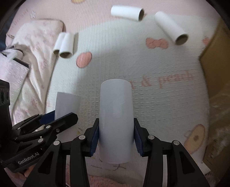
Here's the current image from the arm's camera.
The z-distance from the camera to the white waffle blanket at (158, 69) is 6 inches.
The point at (116, 82) sits 4 inches from the camera.
When the point at (164, 64) and the point at (58, 38) are compared by camera distance, the farther is the point at (58, 38).
In this image, the depth of the point at (175, 56) is roughly 6 inches.
Comparing how far the point at (119, 140) and the point at (88, 123) are from the camera, the nearer is the point at (119, 140).
Measured in 3D, the distance from the white waffle blanket at (158, 69) to the point at (175, 56) is 2 inches.
